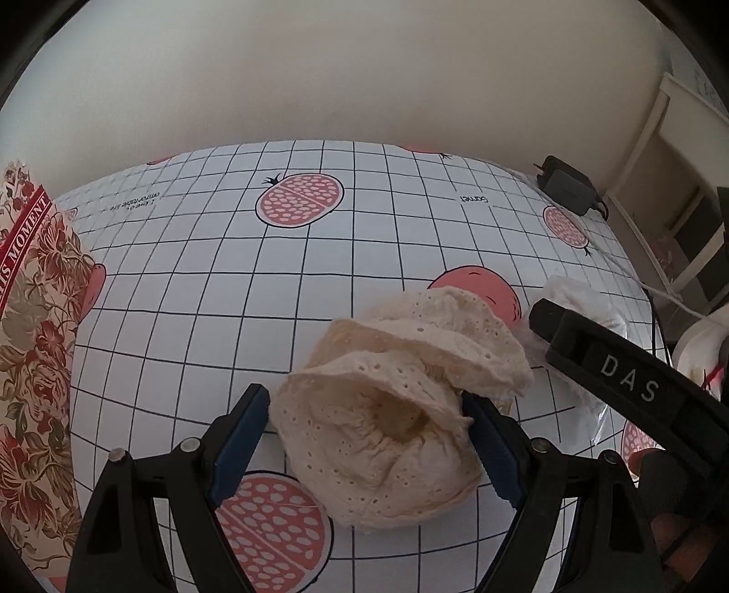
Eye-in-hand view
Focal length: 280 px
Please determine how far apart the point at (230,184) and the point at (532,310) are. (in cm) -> About 24.1 centimetres
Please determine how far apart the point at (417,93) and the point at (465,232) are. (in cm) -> About 19.9 centimetres
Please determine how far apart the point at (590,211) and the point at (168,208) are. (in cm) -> About 47.1 centimetres
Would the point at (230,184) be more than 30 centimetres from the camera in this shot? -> No
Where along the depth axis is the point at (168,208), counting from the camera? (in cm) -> About 18.2 centimetres
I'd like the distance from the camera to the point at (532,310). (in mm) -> About 137 millimetres
